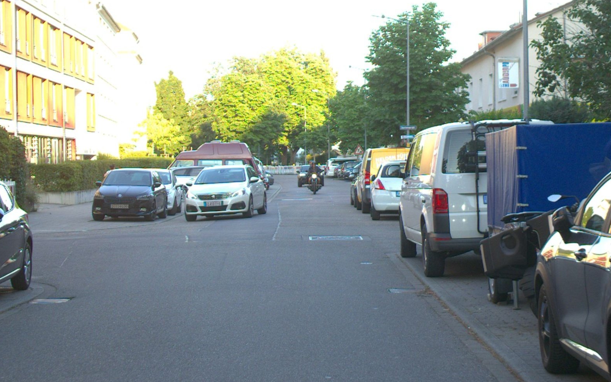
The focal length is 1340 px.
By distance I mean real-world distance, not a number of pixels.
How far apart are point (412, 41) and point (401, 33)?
2.57 feet

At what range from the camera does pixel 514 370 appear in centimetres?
1004

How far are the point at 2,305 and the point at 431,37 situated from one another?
5443 cm

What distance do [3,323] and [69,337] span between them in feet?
5.27

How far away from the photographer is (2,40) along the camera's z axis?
66.8m

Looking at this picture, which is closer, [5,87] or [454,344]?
[454,344]

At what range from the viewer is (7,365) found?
10.6 meters

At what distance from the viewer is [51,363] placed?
1056cm

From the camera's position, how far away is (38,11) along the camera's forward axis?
75653mm

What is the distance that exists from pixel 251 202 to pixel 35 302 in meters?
20.3

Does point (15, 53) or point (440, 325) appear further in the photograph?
point (15, 53)

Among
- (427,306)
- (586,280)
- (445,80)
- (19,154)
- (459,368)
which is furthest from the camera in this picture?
(445,80)

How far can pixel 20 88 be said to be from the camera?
71.5 meters

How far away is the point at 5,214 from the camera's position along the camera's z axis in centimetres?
1535

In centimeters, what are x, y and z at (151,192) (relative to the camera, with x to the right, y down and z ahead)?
(-427, 5, 3707)

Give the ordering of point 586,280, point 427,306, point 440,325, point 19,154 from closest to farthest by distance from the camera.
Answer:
point 586,280 → point 440,325 → point 427,306 → point 19,154

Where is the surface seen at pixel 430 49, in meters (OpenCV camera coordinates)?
(6.26, -7.03, 66.71)

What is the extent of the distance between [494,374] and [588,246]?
5.74 feet

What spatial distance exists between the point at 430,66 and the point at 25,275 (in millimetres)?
52361

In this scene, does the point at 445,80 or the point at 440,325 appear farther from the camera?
the point at 445,80

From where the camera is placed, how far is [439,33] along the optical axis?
69.3 m

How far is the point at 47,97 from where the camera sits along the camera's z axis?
255 feet

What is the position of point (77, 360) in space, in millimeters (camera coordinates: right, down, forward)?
(-1833, 1354, 10778)
